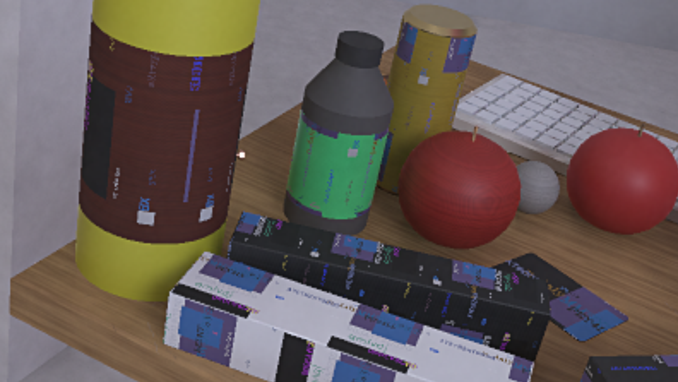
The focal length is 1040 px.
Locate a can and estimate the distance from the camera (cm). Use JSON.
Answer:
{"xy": [425, 83], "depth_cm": 72.2}

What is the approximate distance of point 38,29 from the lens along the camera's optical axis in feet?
4.892

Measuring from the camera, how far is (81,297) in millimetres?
595

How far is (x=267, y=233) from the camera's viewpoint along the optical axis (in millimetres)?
602

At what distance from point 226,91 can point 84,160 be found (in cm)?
9.5

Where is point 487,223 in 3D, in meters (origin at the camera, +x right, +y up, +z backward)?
(0.097, -0.021, -0.682)

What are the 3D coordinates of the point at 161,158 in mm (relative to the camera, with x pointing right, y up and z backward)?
(-95, 17, -558)

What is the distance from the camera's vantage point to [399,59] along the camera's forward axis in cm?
72.9

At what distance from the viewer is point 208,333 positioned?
55.9 centimetres

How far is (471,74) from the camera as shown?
1.013m

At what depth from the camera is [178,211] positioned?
57.8cm

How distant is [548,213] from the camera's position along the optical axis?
2.599 feet
